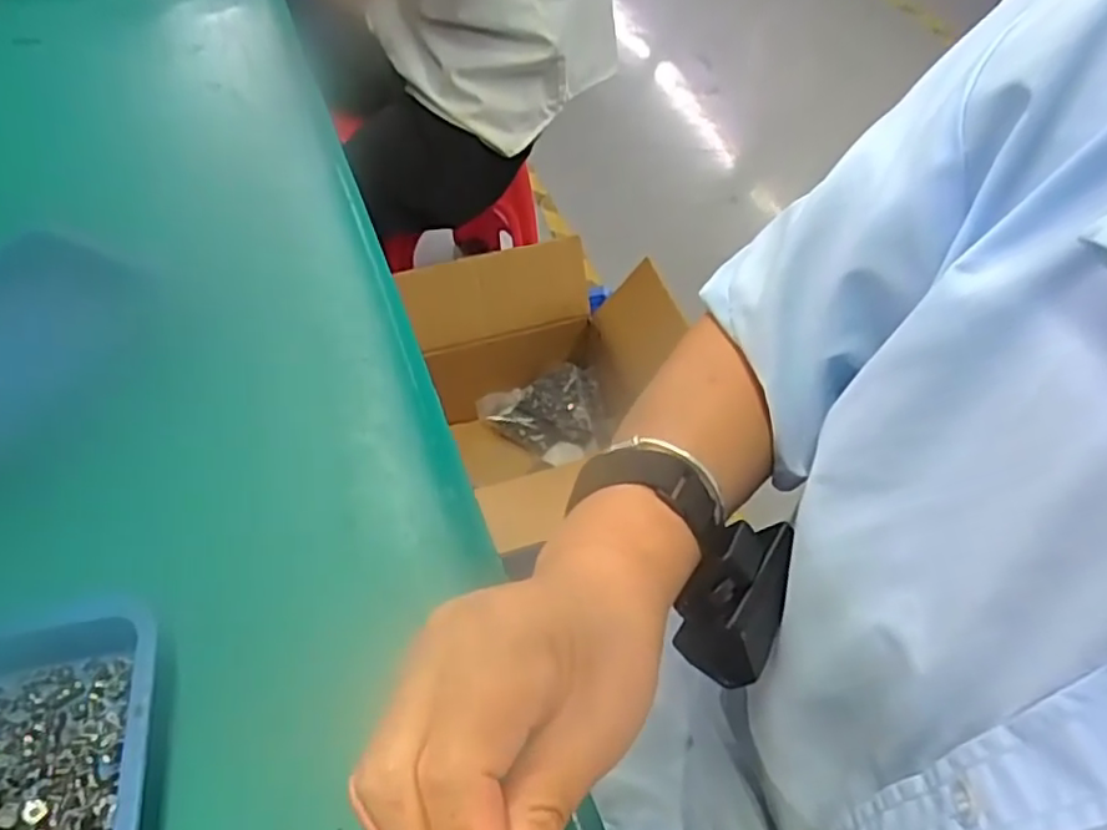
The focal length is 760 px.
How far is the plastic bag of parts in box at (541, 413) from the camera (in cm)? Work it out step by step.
Edges: (479, 418), (590, 372)
Real size: about 19.6 cm
Size in the image = sqrt((590 - 479)^2 + (418 - 372)^2) = 120 px
Distance = focal length * real size / size in the image = 760 * 19.6 / 120 = 124.1 cm
